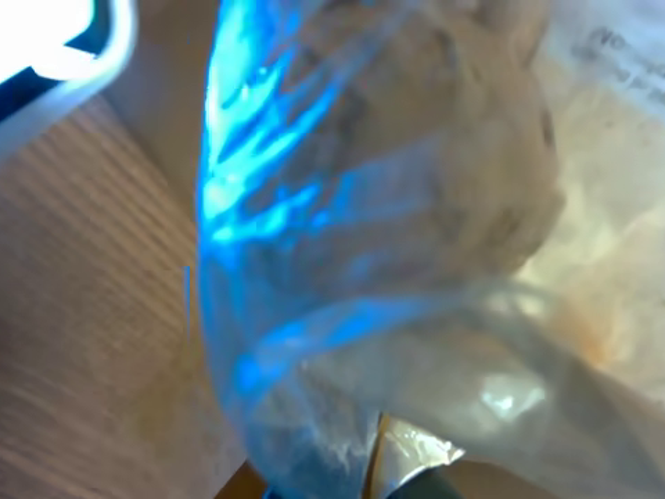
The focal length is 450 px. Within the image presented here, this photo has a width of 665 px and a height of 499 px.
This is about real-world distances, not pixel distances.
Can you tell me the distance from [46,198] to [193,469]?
6.72 inches

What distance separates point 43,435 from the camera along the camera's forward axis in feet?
0.63

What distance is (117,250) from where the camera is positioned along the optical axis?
0.23 meters

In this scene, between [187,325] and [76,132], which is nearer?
[76,132]

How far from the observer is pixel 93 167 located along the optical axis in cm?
21.9

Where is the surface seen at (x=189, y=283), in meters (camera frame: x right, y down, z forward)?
(-0.084, 0.020, 0.273)

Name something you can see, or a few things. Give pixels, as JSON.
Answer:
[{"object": "scanner", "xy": [7, 56]}, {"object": "clear bag", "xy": [478, 250]}]

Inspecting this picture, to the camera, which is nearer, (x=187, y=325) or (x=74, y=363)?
(x=74, y=363)

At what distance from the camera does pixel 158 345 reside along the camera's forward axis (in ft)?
0.82

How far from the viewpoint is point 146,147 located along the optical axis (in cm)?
24.9

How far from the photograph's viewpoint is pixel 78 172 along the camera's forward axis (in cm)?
21.1

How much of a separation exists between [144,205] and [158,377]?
0.09 meters

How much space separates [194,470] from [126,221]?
15.0 centimetres

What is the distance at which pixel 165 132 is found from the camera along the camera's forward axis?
0.861 ft

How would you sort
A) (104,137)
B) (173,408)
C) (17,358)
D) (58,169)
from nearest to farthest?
(17,358) → (58,169) → (104,137) → (173,408)

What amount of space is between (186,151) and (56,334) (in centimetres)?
12.7

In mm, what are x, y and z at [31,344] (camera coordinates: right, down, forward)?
(-121, 38, 188)

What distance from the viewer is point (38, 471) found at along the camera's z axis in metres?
0.19
